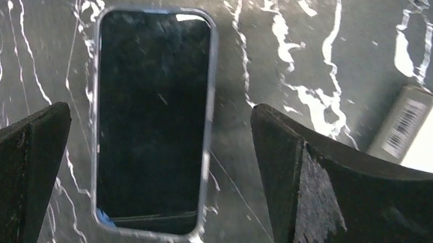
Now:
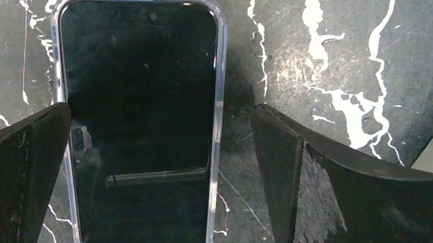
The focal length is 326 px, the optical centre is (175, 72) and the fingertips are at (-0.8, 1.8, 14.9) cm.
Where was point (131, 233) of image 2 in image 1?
[138, 202]
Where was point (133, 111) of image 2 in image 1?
[147, 95]
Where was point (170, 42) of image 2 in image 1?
[178, 44]
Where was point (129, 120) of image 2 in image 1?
[144, 103]
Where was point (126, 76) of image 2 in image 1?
[144, 67]
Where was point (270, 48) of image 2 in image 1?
[250, 52]
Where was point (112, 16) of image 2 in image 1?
[138, 23]
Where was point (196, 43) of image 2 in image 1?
[196, 45]
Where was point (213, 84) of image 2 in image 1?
[206, 75]
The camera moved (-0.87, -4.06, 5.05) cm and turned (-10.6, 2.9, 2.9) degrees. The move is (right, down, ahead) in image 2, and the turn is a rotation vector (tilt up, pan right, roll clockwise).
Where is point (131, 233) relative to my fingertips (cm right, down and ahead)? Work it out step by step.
In image 1: (138, 202)
Lens distortion: small
With the camera's turn undone = (138, 202) rotated by (10.6, -2.9, -2.9) degrees = (128, 139)
Disparity in y = 139 - 233 = -94 px
Pixels from centre = 139 - 72 = 67 px
Depth = (focal length * move down - pixels from centre * move ahead) / disparity = (326 * (-4.06) - 67 * 5.05) / (-94) = (-1323.56 - 338.35) / (-94) = -1661.91 / (-94) = 17.7 cm
Right of the camera = (x - centre x) * depth / focal length = (131 - 175) * 17.7 / 326 = -2.4 cm
Down from the camera = (y - centre y) * depth / focal length = (233 - 72) * 17.7 / 326 = 8.7 cm
Offset = (right, down, depth) - fingertips = (-2.4, 8.7, 17.7) - (-0.8, 1.8, 14.9) = (-1.6, 6.9, 2.8) cm
Between the fingers? no
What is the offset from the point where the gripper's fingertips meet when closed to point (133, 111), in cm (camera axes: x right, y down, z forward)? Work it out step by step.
In image 1: (147, 95)
Lens distortion: small
With the camera's turn undone = (147, 95) rotated by (10.6, -2.9, -2.9) degrees = (130, 36)
Disparity in y = 36 - 111 = -75 px
Pixels from centre = 36 - 72 = -36 px
Depth = (focal length * move down - pixels from centre * move ahead) / disparity = (326 * (-4.06) - (-36) * 5.05) / (-75) = (-1323.56 - (-181.8)) / (-75) = -1141.76 / (-75) = 15.2 cm
Right of the camera = (x - centre x) * depth / focal length = (133 - 175) * 15.2 / 326 = -2.0 cm
Down from the camera = (y - centre y) * depth / focal length = (111 - 72) * 15.2 / 326 = 1.8 cm
Offset = (right, down, depth) - fingertips = (-2.0, 1.8, 15.2) - (-0.8, 1.8, 14.9) = (-1.2, 0.0, 0.3) cm
Between the fingers? yes
